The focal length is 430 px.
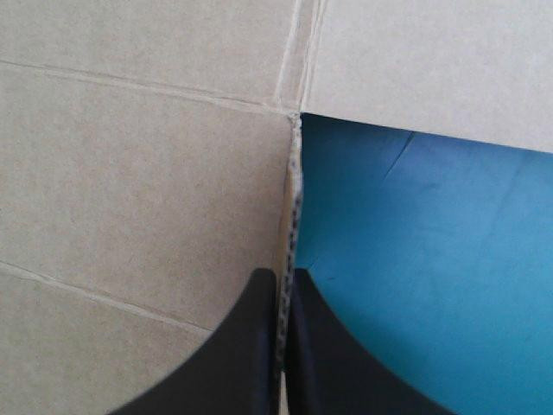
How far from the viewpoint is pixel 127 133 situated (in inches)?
9.02

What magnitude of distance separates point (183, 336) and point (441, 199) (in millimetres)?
155

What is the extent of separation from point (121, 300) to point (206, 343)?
0.588 ft

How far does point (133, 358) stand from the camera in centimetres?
24.4

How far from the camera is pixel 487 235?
21.0 cm

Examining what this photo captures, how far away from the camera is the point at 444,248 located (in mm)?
214

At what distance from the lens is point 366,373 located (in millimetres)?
71

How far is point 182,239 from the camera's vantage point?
0.23m

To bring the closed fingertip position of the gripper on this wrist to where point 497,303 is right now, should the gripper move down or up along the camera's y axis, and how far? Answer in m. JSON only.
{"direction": "down", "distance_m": 0.026}

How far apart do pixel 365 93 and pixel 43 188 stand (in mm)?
184

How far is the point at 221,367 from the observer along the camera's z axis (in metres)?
0.07

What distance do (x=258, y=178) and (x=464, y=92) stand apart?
10.6 centimetres

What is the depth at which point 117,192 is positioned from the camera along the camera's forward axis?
9.22 inches

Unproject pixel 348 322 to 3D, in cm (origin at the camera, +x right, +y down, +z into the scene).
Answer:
(3.9, 7.2, 22.8)

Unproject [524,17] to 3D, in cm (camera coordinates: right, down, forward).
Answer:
(11.1, -7.5, 19.1)

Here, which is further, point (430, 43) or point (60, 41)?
point (60, 41)

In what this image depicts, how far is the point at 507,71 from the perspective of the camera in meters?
0.20

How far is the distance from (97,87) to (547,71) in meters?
0.22

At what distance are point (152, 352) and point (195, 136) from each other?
0.12 m

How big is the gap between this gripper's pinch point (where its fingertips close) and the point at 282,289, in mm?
20

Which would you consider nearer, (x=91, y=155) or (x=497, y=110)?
(x=497, y=110)

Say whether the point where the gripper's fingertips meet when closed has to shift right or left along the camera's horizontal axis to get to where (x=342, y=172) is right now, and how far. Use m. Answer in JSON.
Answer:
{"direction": "right", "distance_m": 0.033}

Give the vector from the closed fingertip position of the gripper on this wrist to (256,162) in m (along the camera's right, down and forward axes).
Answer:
(-0.011, -0.045, 0.096)

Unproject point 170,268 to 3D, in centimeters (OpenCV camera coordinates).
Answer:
(-5.7, 4.4, 23.3)
